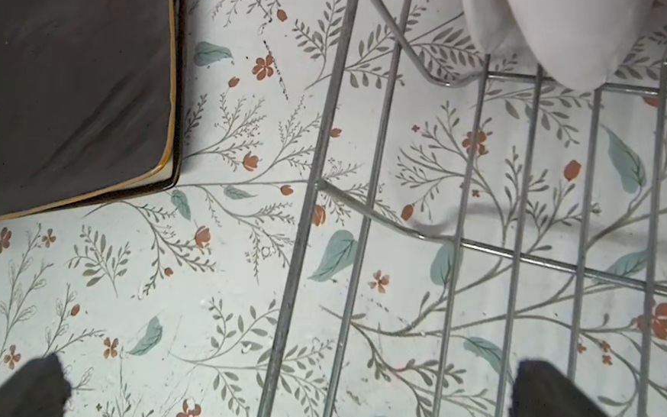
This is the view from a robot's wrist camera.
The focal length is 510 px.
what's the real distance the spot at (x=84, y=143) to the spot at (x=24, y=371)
About 28.0 cm

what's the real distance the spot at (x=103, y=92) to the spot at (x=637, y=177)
About 32.3 cm

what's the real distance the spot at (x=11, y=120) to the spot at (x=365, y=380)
About 30.2 cm

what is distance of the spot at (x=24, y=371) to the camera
About 9.0 cm

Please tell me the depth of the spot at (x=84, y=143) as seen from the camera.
About 33.5 cm

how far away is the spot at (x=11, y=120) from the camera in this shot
About 36.1 cm

